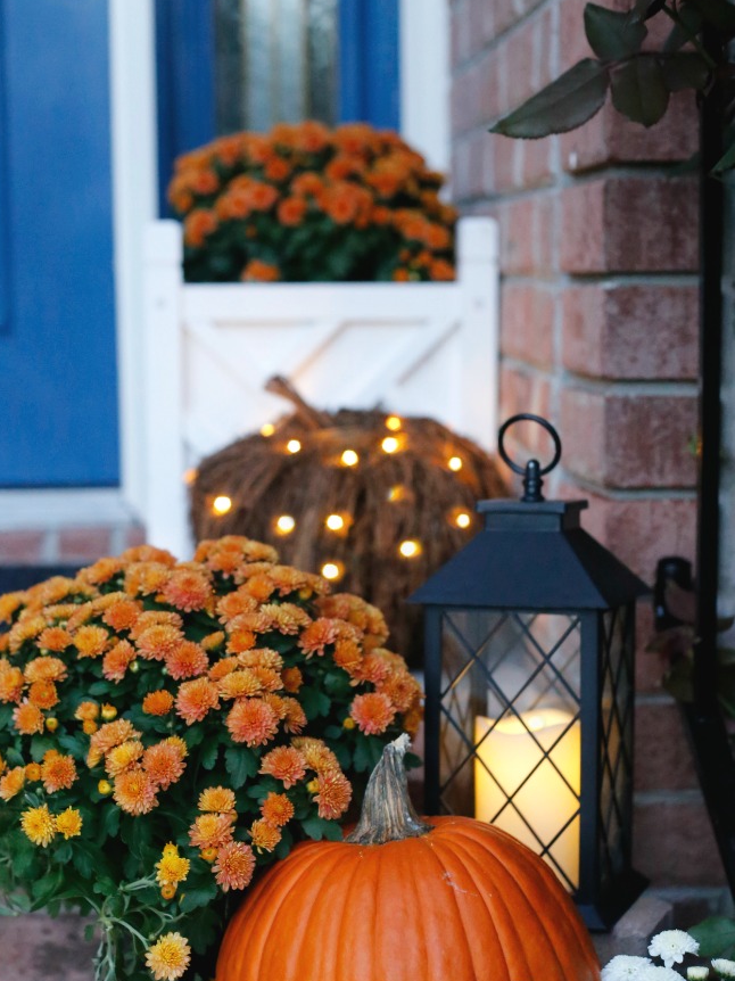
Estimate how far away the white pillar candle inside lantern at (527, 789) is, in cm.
182.3
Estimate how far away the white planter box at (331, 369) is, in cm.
234.9
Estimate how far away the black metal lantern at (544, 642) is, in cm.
181.7
